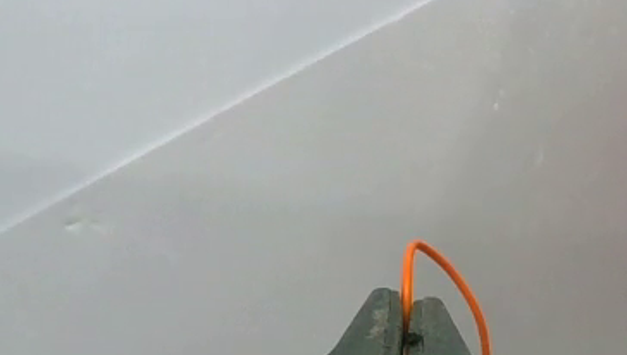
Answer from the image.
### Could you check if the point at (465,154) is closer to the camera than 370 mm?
no

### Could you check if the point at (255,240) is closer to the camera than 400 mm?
no

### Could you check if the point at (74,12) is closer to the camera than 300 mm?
no

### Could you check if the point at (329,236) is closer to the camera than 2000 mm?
yes

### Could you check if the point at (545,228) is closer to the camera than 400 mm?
no

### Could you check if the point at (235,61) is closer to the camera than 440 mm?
no

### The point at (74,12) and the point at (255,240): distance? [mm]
238 mm

